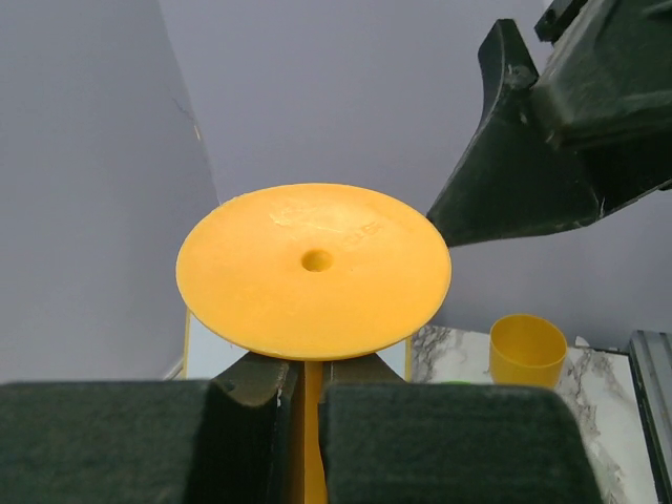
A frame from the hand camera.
(1) how far is the point at column 160, row 274 from the point at column 112, row 259 in real life
Give it in mm.
Solution: 100
(2) how far is the point at column 317, row 49 from the point at column 485, row 306 in real life
Give it in mm.
Solution: 504
(3) how far is the point at column 305, row 385 from the point at column 196, row 237 in real life
Give it in mm.
Solution: 51
(4) Figure out whether the point at column 305, row 385 or the point at column 317, row 49 is nearer the camera.
Solution: point at column 305, row 385
(5) Please tell me the depth of the point at column 196, row 237 as seen from the camera. Give it in mm.
Solution: 115
(6) Camera distance of the point at column 485, row 306 in mm?
Solution: 729
(7) Depth estimate for the point at column 160, row 274, please. Give it in mm.
Solution: 708
